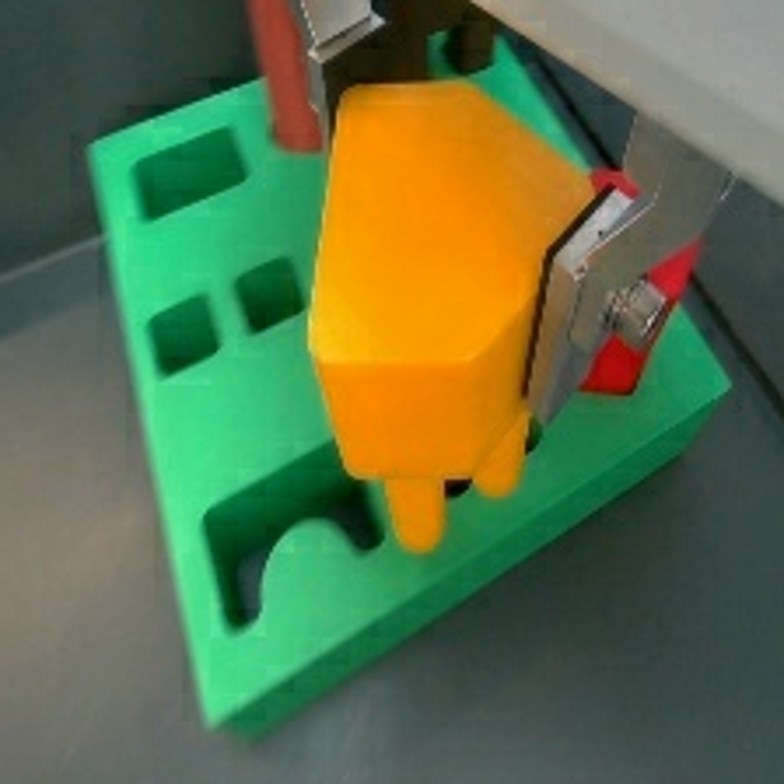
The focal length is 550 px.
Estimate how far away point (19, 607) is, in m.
0.24
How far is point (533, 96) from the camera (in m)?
0.30
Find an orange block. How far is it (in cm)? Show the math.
Location: (446, 208)
Edge pixels: (316, 284), (526, 339)
Size in the image = √((526 - 316)² + (339 - 284)²) = 217 px
Physical size ≈ 4.5 cm
Depth = focal length · physical size / size in the image = 550 · 4.5 / 217 = 11.4 cm
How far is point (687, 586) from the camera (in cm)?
25.1
